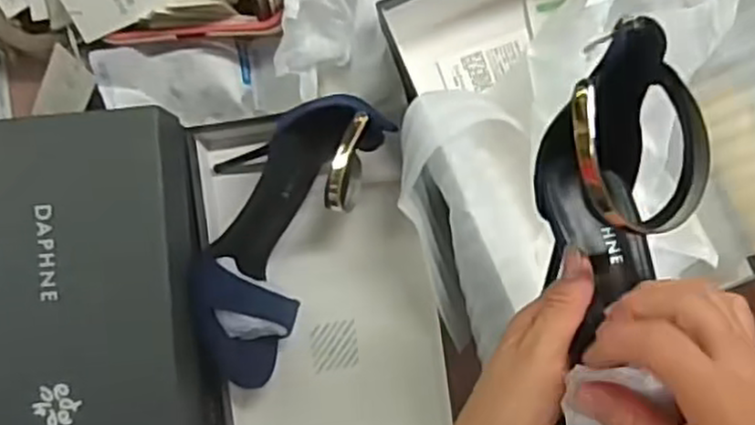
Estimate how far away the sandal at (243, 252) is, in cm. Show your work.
Opposite edges: (363, 100), (222, 378)
Actual span ≈ 24.7 cm
Apparent span = √((363 − 222)² + (378 − 100)²) = 312 px
Focal length ≈ 730 px
Distance from the camera = focal length × actual span / apparent span = 730 × 24.7 / 312 = 57.8 cm
